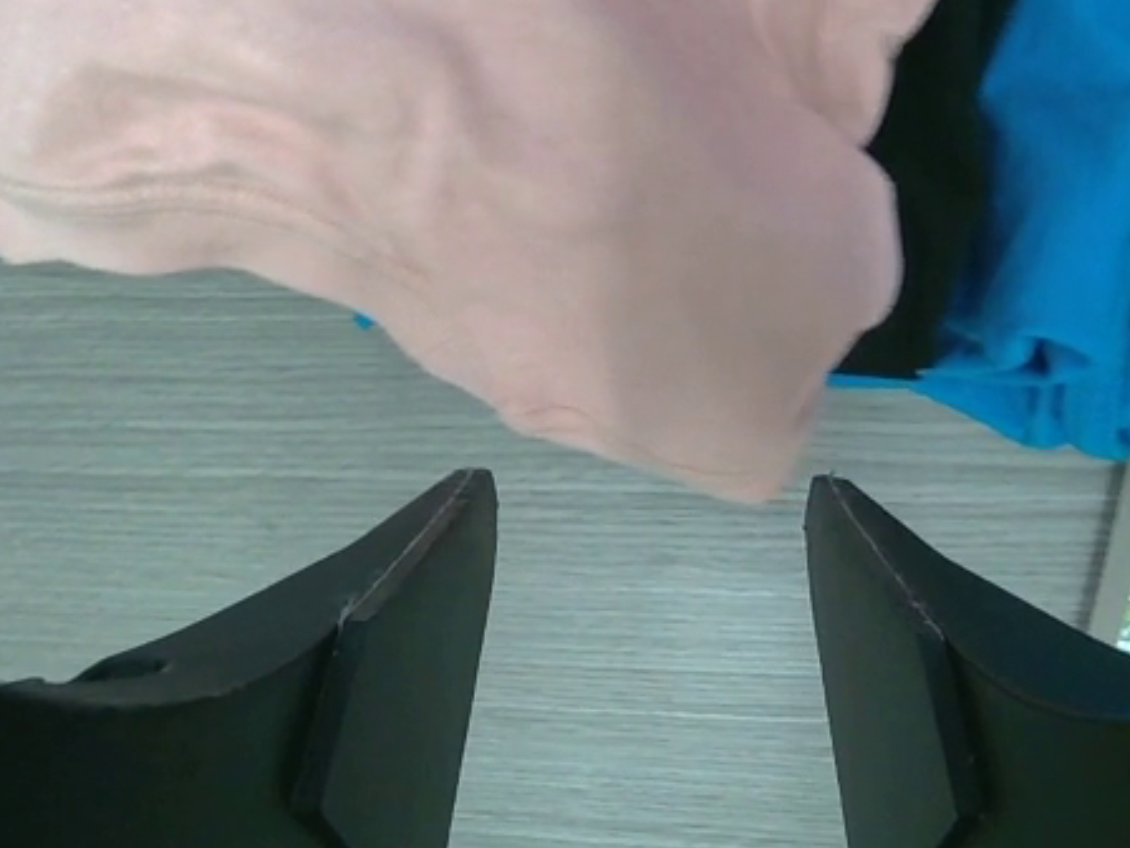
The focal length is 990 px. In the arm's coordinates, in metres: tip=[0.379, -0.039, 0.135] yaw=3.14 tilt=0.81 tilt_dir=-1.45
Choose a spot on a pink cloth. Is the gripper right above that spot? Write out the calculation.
Pink cloth: at (505, 64)
Spot straight below the gripper: (688, 440)
Gap right in the picture ≈ -0.032 m
Gap up in the picture ≈ 0.073 m
Picture right, in the arm's axes = (cos(yaw), sin(yaw)) = (cos(3.14), sin(3.14)) = (-1.000, 0.002)
Picture up, in the arm's axes = (-sin(yaw), cos(yaw)) = (-0.002, -1.000)
Move = gap right · picture right + gap up · picture up = -0.032 · (-1.000, 0.002) + 0.073 · (-0.002, -1.000) = (0.032, -0.073) m
Goal = tip + move = (0.379, -0.039) + (0.032, -0.073) = (0.411, -0.112) m
Length of the move = √(0.032² + (-0.073)²) = 0.080 m
Lined up (within 0.02 m)? 0.080 ≥ 0.02, so no
